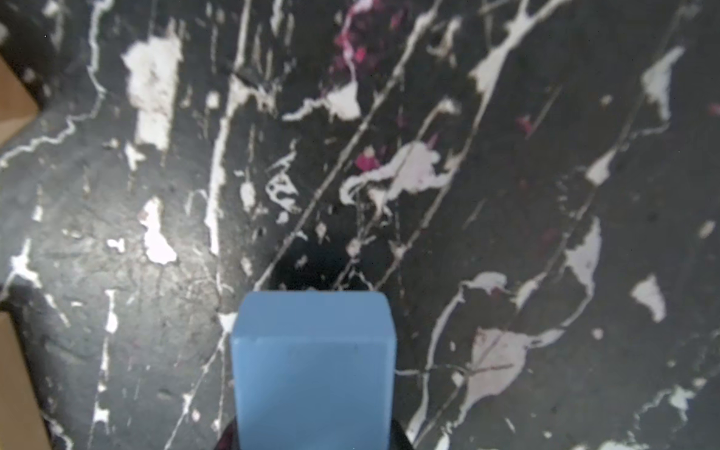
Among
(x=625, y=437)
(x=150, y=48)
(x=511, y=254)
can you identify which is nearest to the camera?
(x=150, y=48)

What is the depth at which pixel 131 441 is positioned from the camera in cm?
10.3

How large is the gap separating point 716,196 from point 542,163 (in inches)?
1.42

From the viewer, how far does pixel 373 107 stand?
0.256 ft

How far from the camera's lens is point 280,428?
0.248ft

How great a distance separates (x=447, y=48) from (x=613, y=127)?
3.6 cm

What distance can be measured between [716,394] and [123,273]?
0.141 meters

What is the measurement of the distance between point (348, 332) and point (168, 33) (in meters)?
0.060

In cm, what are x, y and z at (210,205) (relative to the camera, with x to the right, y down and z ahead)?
(-3.2, -0.4, 8.2)

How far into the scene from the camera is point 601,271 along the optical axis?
9.4cm

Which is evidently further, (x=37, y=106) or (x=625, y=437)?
(x=625, y=437)

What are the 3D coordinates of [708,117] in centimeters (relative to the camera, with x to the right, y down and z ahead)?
(6.5, -1.9, 8.4)

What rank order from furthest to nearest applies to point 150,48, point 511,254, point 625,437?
point 625,437
point 511,254
point 150,48

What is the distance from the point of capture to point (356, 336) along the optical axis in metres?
0.071

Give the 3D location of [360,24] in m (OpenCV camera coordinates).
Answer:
(0.000, -0.034, 0.073)

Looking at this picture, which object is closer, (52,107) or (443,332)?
(52,107)

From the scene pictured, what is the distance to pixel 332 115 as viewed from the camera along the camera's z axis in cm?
7.8

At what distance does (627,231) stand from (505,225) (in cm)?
2.5

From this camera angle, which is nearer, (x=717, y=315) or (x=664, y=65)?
(x=664, y=65)

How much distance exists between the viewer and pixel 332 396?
7.3 centimetres

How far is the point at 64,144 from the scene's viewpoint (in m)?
0.076

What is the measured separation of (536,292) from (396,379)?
0.037 metres

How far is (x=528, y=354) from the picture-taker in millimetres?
101
